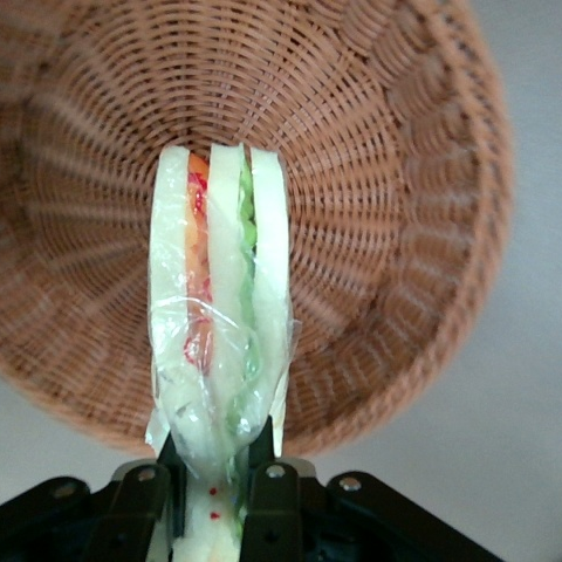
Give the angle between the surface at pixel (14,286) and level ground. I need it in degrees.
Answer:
57
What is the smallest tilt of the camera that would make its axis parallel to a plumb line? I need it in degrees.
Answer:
22
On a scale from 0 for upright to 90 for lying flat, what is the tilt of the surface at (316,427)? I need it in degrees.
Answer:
30
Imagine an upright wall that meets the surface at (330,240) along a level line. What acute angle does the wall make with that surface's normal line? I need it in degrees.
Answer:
4
